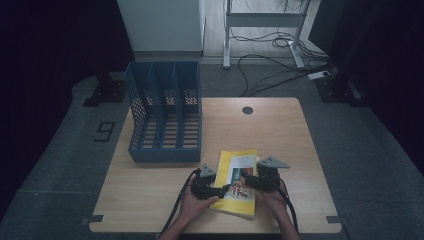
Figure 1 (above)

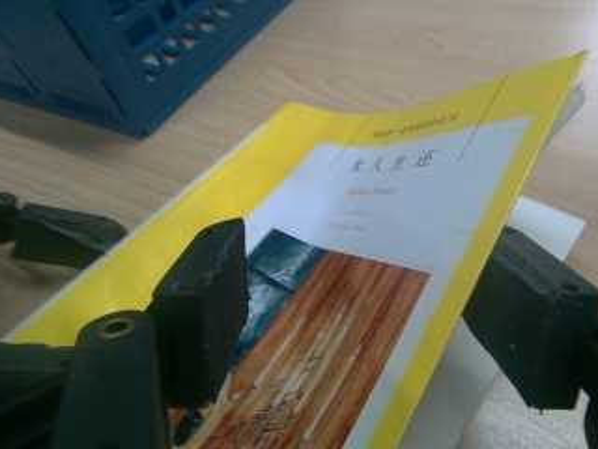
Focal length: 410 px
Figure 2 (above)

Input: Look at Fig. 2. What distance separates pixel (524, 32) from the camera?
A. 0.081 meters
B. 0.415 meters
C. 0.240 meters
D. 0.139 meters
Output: C
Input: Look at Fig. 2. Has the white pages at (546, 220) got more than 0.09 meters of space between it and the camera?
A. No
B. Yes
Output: B
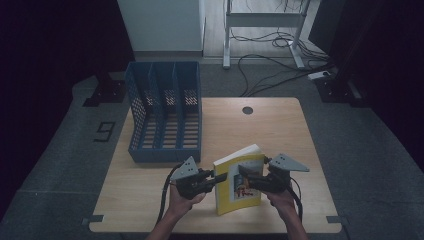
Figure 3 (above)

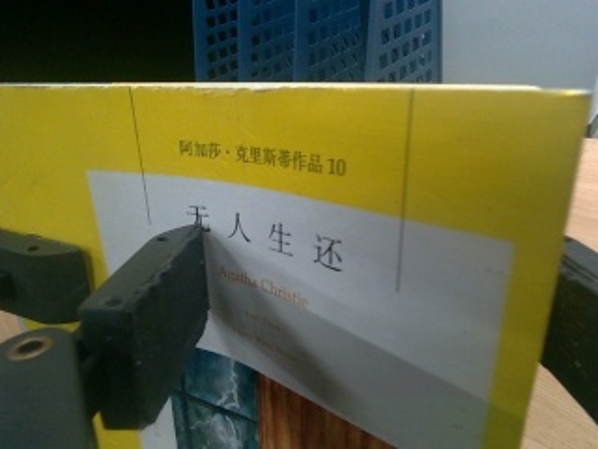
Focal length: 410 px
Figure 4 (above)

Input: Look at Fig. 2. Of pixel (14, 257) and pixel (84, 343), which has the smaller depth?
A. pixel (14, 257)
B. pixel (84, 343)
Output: B
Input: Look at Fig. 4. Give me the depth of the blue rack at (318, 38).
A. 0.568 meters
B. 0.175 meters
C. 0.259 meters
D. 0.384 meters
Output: D
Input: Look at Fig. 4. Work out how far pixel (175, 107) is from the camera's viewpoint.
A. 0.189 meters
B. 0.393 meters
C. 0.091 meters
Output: C
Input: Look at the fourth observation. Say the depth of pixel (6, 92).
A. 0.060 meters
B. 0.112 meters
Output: B
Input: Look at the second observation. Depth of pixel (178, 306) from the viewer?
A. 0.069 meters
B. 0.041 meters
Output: A
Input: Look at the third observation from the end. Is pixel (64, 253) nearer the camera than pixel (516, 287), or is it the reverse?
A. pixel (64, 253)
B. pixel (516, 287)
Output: B
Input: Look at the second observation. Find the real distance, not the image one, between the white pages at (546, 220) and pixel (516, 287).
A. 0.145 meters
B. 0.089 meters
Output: B
